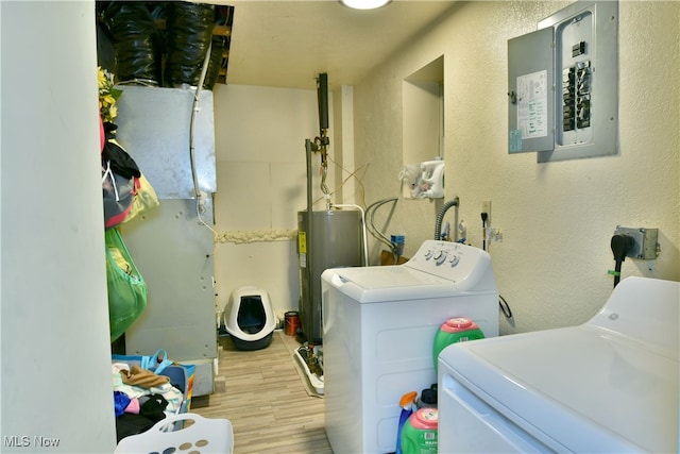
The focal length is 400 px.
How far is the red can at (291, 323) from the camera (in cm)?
370.5
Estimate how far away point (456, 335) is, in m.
1.585
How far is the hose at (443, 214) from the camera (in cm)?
226.6
